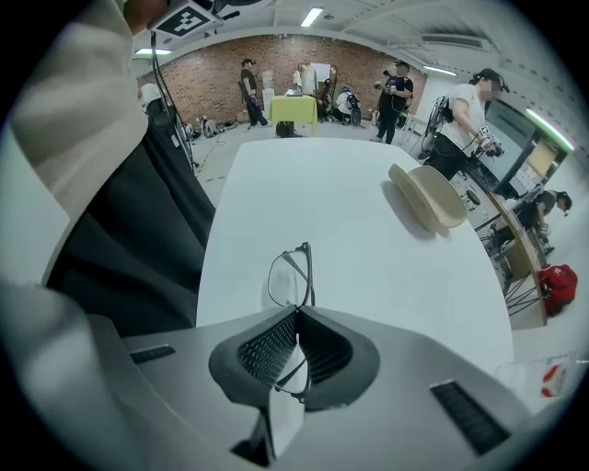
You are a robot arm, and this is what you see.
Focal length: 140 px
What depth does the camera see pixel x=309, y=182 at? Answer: Close to 0.269 m.
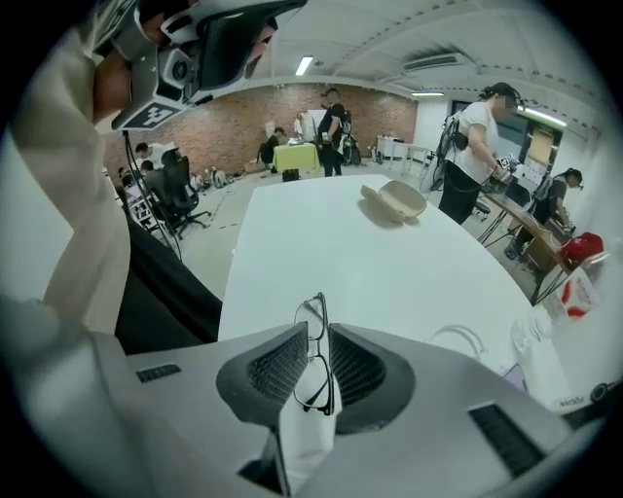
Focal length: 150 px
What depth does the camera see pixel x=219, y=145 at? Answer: Close to 3.293 m.
